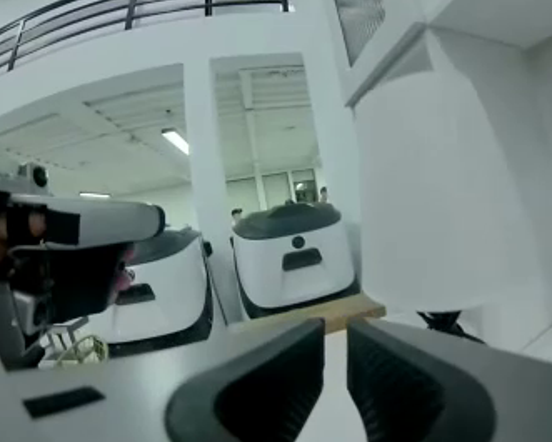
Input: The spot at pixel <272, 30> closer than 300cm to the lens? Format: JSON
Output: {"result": true}
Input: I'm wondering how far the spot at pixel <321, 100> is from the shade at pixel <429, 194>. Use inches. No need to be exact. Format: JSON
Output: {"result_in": 65}
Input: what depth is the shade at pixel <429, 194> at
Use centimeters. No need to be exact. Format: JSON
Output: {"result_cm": 15}
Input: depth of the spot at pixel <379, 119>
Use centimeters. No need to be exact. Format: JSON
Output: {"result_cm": 18}
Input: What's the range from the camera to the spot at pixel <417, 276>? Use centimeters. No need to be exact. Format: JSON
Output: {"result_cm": 15}
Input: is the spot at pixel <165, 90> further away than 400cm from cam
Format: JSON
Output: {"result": false}
